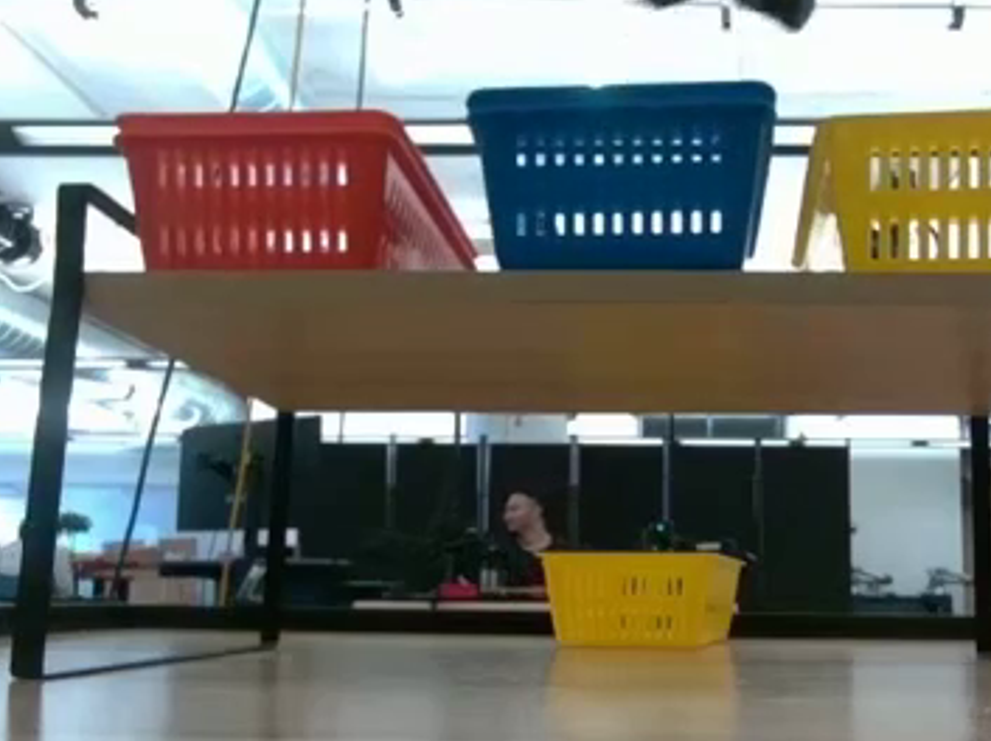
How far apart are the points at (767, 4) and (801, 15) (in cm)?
1.9
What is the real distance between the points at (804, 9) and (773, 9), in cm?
1.6
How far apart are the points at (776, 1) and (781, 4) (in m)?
0.003
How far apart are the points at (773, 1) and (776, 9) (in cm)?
0.5
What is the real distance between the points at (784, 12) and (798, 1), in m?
0.01
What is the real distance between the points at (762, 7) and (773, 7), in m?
0.006
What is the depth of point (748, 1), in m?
0.44
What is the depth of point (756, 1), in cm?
43.5
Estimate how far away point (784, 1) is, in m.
0.43
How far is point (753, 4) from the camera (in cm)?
43.7
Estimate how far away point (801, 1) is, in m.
0.41
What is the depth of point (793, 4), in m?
0.42
